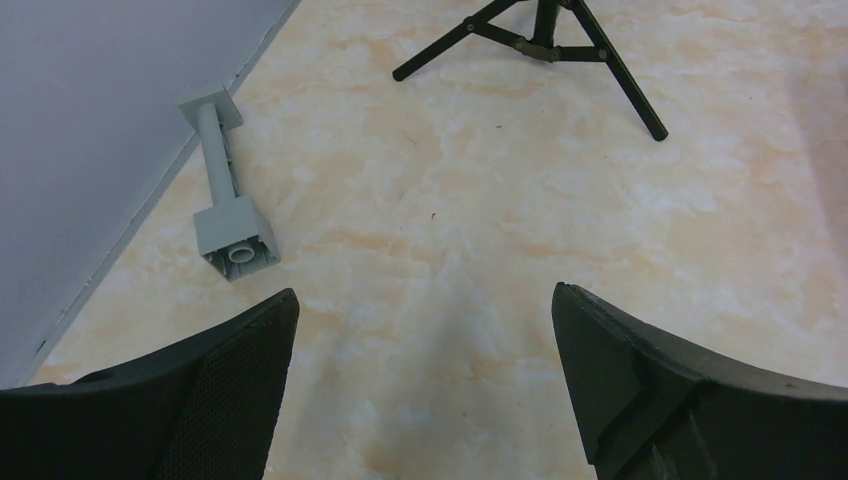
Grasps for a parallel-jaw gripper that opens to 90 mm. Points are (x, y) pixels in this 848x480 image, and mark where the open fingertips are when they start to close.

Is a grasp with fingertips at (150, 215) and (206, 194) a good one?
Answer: No

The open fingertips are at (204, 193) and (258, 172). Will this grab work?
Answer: Yes

